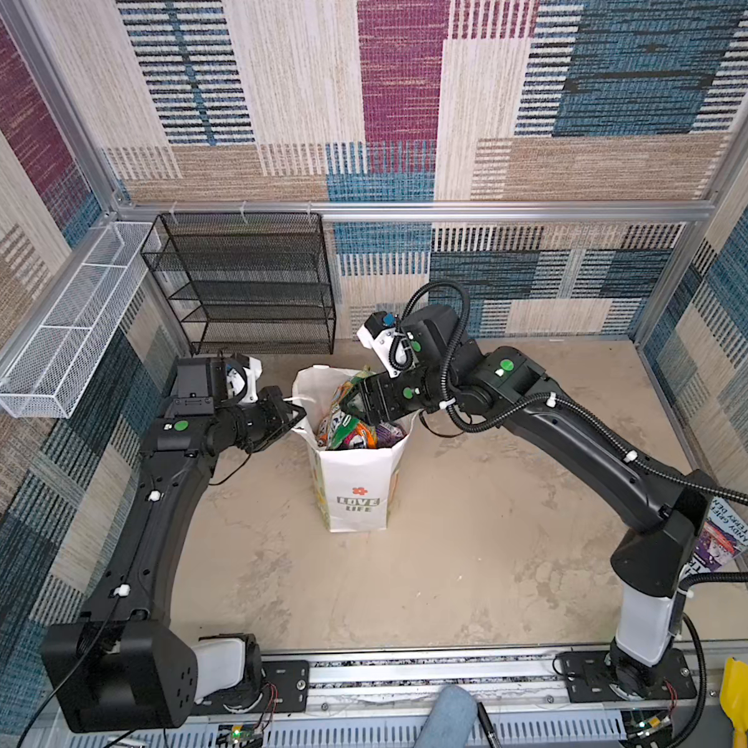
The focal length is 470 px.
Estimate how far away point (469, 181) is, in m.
0.954
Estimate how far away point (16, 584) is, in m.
0.703
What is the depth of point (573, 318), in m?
1.253
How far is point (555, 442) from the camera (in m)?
0.508
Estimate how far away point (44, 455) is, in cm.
76.2
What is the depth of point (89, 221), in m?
0.897
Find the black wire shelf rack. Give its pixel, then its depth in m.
(237, 283), 1.129 m
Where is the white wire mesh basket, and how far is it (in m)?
(49, 378), 0.713 m
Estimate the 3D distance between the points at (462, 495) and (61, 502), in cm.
71.5
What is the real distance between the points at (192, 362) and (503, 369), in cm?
38.0
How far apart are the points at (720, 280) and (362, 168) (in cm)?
76.6
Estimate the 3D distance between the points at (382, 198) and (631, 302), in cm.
69.4
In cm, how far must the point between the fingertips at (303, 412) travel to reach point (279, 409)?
10.3
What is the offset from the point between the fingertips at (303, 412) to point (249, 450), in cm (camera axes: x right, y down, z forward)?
-7.1, 5.6, -6.6
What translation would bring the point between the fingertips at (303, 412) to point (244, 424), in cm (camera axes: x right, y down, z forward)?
-5.6, 1.1, -13.4
